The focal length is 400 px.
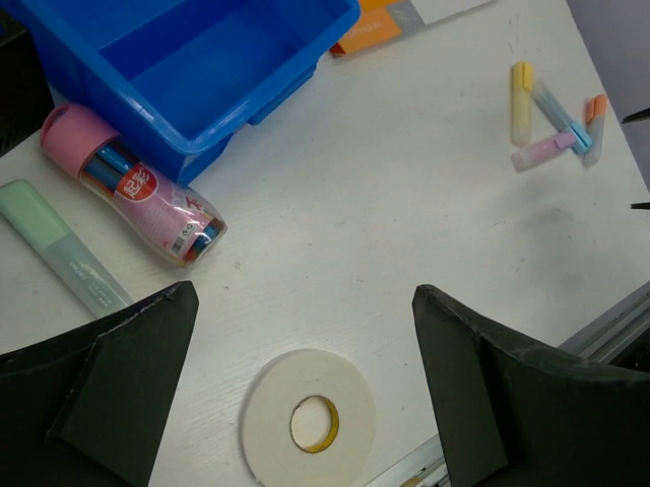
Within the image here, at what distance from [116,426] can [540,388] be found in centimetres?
9.2

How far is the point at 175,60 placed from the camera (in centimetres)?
32.0

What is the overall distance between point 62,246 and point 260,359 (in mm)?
157

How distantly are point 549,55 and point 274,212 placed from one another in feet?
1.653

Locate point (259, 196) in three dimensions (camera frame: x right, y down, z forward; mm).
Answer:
(-48, -43, 333)

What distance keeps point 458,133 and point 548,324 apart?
9.49 inches

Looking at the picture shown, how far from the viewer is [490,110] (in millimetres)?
485

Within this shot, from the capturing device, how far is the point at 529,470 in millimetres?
71

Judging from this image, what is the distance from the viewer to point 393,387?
35.0 centimetres

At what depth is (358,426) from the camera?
1.048 ft

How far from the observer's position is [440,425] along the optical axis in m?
0.116

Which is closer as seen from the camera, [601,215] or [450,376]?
[450,376]

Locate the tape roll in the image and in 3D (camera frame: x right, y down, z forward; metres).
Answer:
(308, 418), at (-0.007, 0.133, 0.309)

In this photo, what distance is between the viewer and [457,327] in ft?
0.331

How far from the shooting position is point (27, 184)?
0.828 ft

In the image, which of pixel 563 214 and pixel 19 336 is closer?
pixel 19 336

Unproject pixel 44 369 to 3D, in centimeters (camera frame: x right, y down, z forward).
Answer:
(-4.9, 2.2, 7.1)

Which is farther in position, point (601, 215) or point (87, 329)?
point (601, 215)
